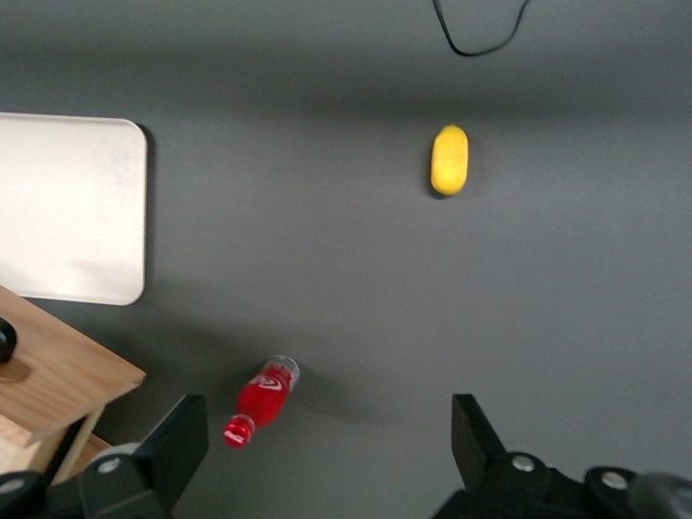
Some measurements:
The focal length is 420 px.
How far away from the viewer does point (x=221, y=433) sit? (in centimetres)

63.1

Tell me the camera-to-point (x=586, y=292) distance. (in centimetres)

57.6

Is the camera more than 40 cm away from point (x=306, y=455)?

Yes.

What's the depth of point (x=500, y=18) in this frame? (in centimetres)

54.9

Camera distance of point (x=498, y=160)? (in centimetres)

56.7

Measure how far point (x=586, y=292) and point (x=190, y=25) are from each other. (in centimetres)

66.6

